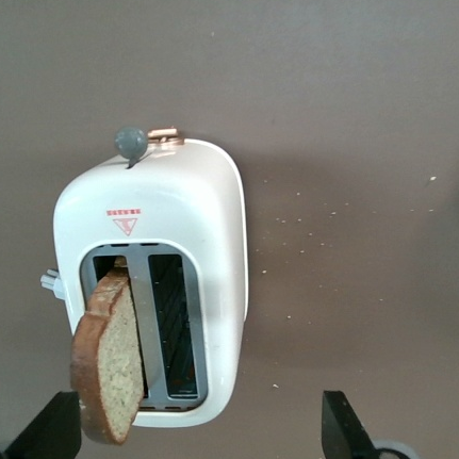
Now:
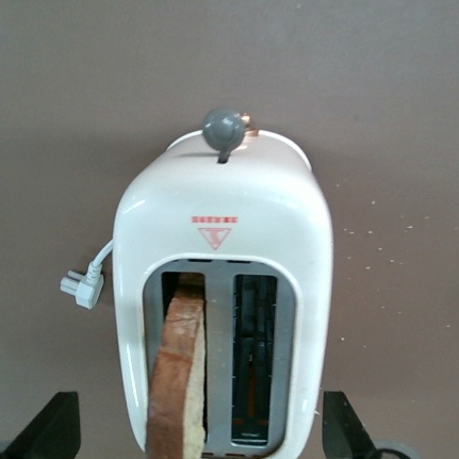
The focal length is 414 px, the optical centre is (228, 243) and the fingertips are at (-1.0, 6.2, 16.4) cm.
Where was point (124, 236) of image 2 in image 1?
[59, 230]
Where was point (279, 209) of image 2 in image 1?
[171, 200]
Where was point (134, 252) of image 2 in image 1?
[68, 242]
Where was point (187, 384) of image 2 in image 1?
[102, 336]
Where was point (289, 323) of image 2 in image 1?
[195, 291]
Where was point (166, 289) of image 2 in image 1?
[100, 270]
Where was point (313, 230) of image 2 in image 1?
[201, 215]
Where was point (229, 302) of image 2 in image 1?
[148, 278]
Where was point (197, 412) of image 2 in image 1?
[127, 366]
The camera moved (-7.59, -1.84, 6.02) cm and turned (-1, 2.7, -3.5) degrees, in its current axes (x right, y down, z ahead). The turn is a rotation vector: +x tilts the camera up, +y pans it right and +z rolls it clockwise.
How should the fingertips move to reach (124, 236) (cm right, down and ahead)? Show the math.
Same point in image 1: (59, 230)
Lens distortion: small
Without the rotation = (59, 230) rotated by (1, -2.7, 3.5) degrees = (37, 211)
Shift in x = 37 - 124 = -87 px
Pixels from centre = 37 - 228 = -191 px
Depth = (focal length * move right - pixels from centre * move ahead) / shift = (414 * (-7.59) - (-191) * 6.02) / (-87) = (-3142.26 - (-1149.82)) / (-87) = -1992.44 / (-87) = 22.9 cm
Right of the camera = (x - centre x) * depth / focal length = (124 - 228) * 22.9 / 414 = -5.8 cm
Down from the camera = (y - centre y) * depth / focal length = (236 - 243) * 22.9 / 414 = -0.4 cm
From the fingertips = (right, down, depth) - fingertips = (-5.8, -0.4, 22.9) - (-1.0, 6.2, 16.4) = (-4.8, -6.6, 6.5) cm
Between the fingers? no
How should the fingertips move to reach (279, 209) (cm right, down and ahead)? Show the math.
Same point in image 1: (171, 200)
Lens distortion: small
Without the rotation = (171, 200) rotated by (1, -2.7, 3.5) degrees = (154, 188)
Shift in x = 154 - 279 = -125 px
Pixels from centre = 154 - 228 = -74 px
Depth = (focal length * move right - pixels from centre * move ahead) / shift = (414 * (-7.59) - (-74) * 6.02) / (-125) = (-3142.26 - (-445.48)) / (-125) = -2696.78 / (-125) = 21.6 cm
Right of the camera = (x - centre x) * depth / focal length = (279 - 228) * 21.6 / 414 = 2.7 cm
Down from the camera = (y - centre y) * depth / focal length = (209 - 243) * 21.6 / 414 = -1.8 cm
From the fingertips = (right, down, depth) - fingertips = (2.7, -1.8, 21.6) - (-1.0, 6.2, 16.4) = (3.7, -8.0, 5.2) cm
Between the fingers? no
